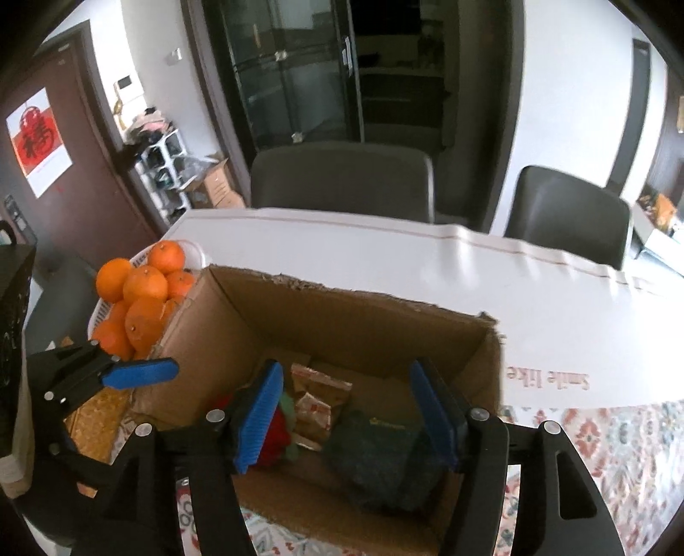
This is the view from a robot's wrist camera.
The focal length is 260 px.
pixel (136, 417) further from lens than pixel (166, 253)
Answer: No
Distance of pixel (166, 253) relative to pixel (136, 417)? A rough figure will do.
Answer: 291 millimetres
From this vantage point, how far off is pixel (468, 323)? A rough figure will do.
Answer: 154 millimetres
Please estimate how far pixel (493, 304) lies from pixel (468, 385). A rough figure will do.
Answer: 195 millimetres
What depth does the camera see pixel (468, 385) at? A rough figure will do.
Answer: 176 millimetres
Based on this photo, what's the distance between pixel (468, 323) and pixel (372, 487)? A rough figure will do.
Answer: 139 millimetres
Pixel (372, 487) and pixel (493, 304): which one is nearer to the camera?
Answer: Pixel (372, 487)
